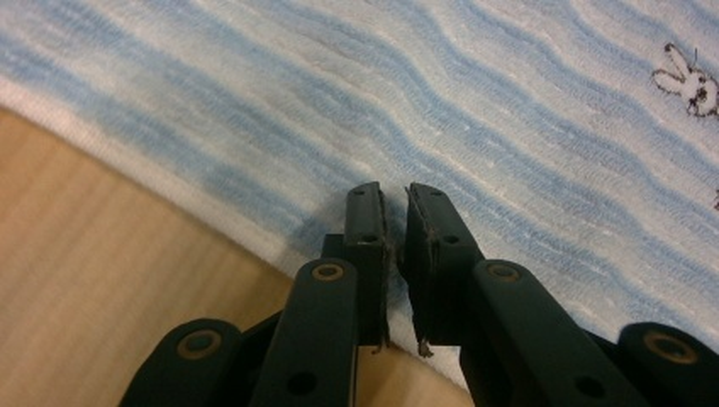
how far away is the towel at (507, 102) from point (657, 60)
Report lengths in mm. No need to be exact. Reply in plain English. The real-world distance between point (657, 60) and the towel at (507, 102) is approximately 65 mm.
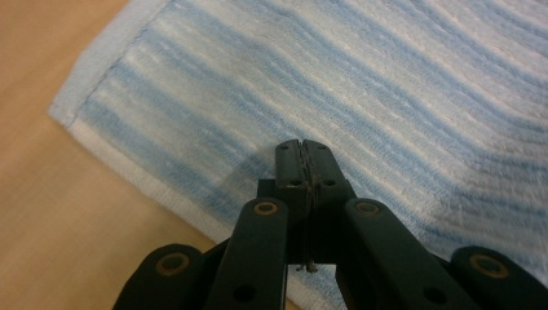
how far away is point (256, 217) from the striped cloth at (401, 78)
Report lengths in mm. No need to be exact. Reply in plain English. The real-world distance between the striped cloth at (401, 78) and point (256, 217) is approximately 89 mm.
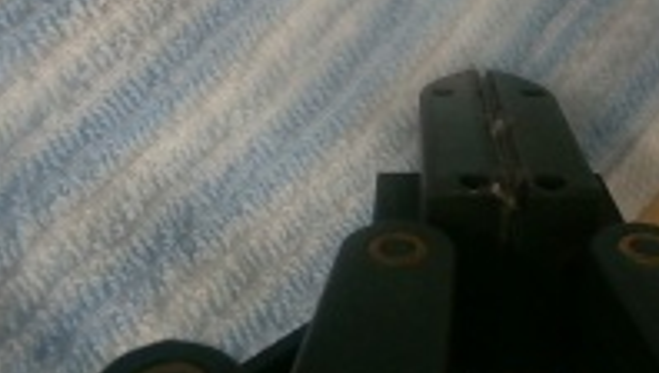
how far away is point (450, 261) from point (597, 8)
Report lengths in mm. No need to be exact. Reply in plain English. The real-world distance between point (597, 8) and point (450, 261) is approximately 67 mm.
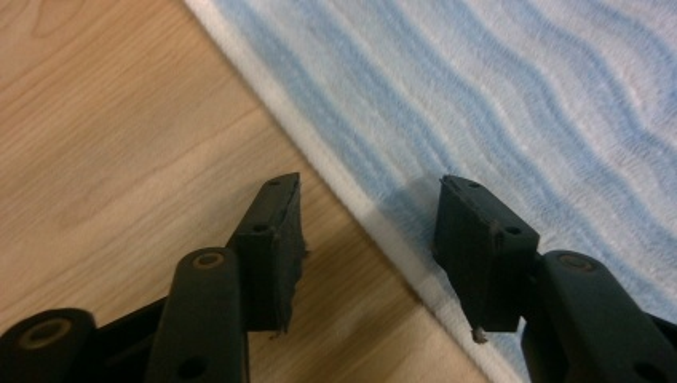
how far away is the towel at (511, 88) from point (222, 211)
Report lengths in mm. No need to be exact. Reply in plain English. The real-world distance between point (222, 211) and the towel at (511, 88) is approximately 103 mm.
